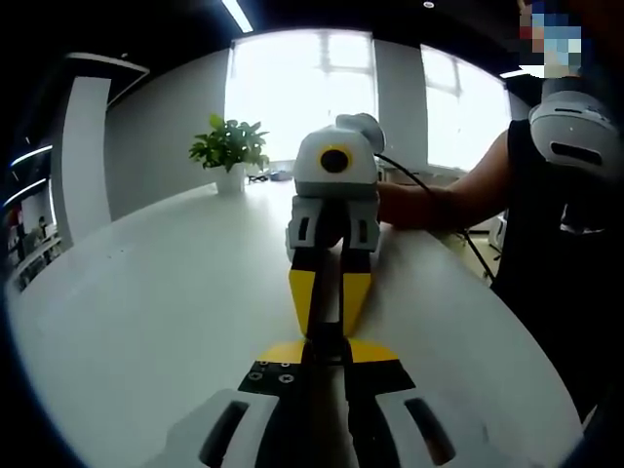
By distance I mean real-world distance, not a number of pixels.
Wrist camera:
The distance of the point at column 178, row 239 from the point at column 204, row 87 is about 244.4 cm.
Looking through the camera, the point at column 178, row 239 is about 33.2 cm away.
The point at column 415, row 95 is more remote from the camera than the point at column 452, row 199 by 134.8 cm.
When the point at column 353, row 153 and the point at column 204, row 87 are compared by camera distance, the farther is the point at column 204, row 87.
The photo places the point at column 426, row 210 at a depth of 31.5 cm.
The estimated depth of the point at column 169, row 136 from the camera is 172.2 cm.
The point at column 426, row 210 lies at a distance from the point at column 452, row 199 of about 7.0 cm.
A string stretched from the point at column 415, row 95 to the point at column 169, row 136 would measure 290.9 cm.
